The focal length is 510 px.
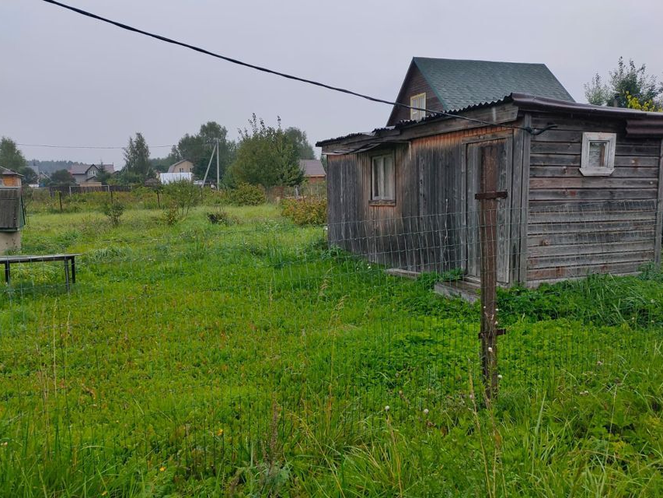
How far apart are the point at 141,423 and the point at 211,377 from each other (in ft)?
3.43

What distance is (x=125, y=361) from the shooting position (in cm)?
502

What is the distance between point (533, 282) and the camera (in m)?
7.41

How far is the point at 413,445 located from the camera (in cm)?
291

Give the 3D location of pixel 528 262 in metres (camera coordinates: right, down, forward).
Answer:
(2.81, 0.19, 7.38)

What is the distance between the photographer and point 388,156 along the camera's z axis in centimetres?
1027

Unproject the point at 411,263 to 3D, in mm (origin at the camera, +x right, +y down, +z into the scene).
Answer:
(1491, 268, 9564)

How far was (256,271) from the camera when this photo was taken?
8.98 metres

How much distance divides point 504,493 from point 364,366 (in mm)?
2375

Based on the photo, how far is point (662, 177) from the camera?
856 centimetres

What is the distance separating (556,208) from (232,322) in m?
4.88

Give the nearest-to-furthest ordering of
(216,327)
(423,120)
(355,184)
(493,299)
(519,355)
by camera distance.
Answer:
(493,299) → (519,355) → (216,327) → (423,120) → (355,184)

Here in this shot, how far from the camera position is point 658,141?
847cm

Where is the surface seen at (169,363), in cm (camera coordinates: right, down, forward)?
(-160, 113, 499)

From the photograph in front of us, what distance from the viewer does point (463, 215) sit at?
8.27 meters

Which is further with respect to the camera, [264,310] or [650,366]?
[264,310]

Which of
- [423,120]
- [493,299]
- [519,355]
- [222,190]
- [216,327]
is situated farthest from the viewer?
[222,190]

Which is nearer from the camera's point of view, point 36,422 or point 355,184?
point 36,422

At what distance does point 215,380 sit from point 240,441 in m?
1.56

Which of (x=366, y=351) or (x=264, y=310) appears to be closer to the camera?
(x=366, y=351)

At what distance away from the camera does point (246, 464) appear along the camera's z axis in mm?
2947

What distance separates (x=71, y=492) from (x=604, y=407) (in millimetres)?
3256

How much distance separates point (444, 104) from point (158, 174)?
5489 cm
